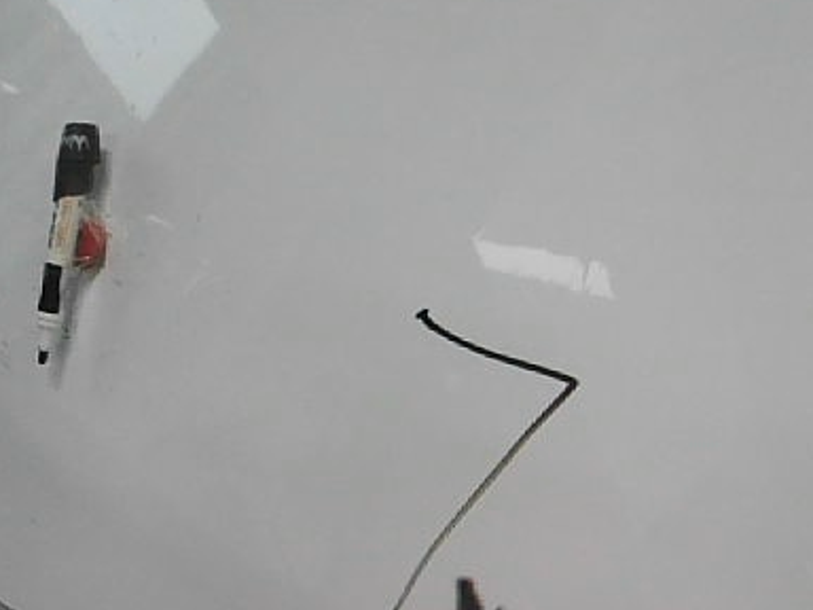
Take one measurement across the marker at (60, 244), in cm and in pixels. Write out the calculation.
Actual size ≈ 14.5 cm
Edge pixels: (38, 360), (85, 124)
Size in the image = sqrt((85 - 38)^2 + (360 - 124)^2) = 241 px
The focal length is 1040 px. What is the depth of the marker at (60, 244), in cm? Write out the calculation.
Depth = focal length * actual size / size in the image = 1040 * 14.5 / 241 = 62.6 cm
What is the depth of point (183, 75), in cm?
58.9
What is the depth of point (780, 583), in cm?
38.8
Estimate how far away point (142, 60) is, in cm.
60.8
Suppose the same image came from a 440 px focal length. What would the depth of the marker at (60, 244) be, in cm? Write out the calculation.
Depth = focal length * actual size / size in the image = 440 * 14.5 / 241 = 26.5 cm
